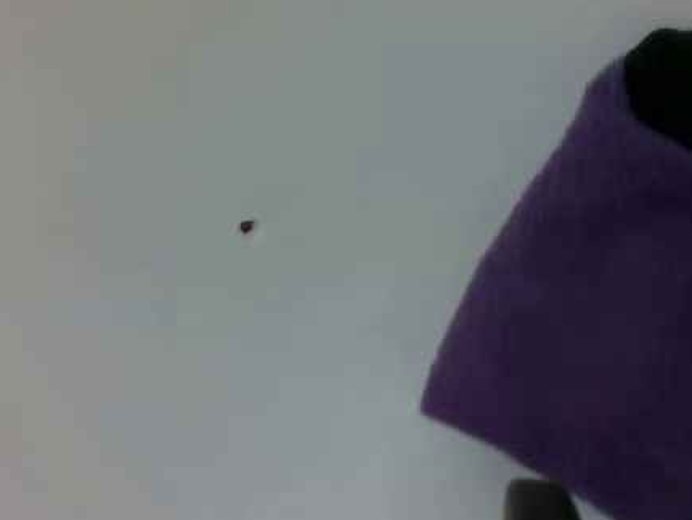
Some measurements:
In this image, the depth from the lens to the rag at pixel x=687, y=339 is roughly 226mm.
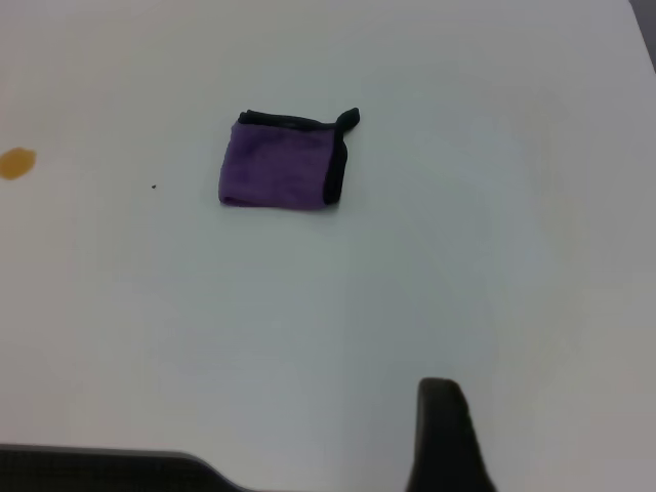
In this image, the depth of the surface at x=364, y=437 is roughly 457mm.
